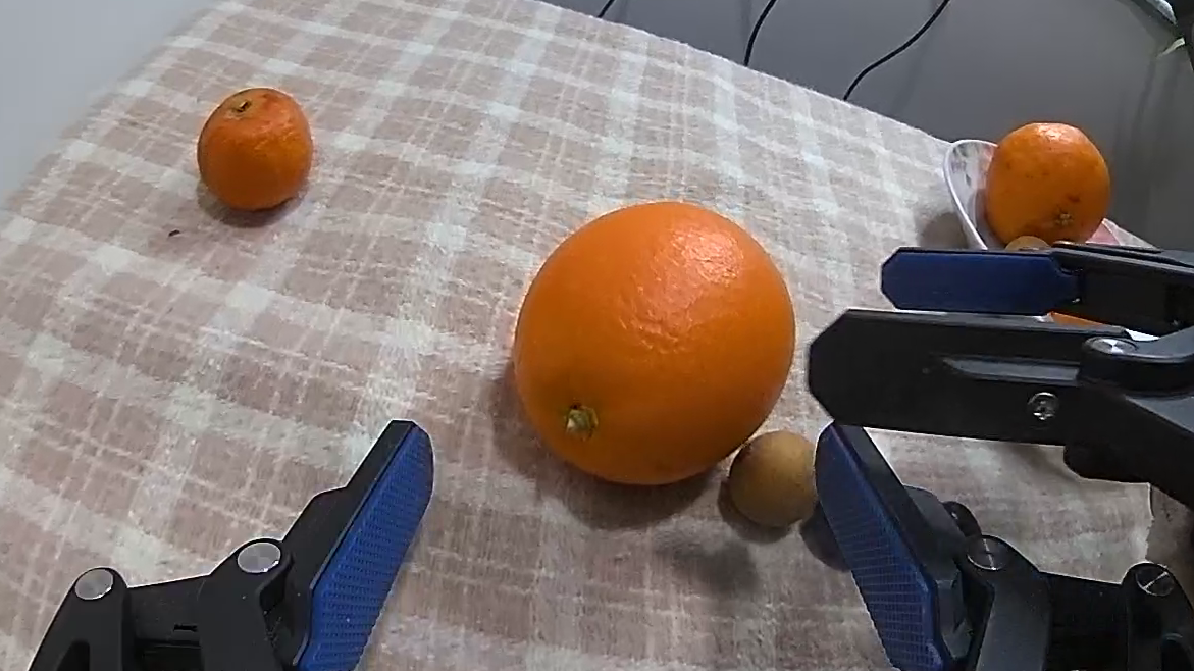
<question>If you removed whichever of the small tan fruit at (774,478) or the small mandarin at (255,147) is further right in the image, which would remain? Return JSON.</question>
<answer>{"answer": "the small mandarin"}</answer>
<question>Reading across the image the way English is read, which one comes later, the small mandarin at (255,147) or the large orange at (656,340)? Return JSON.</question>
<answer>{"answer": "the large orange"}</answer>
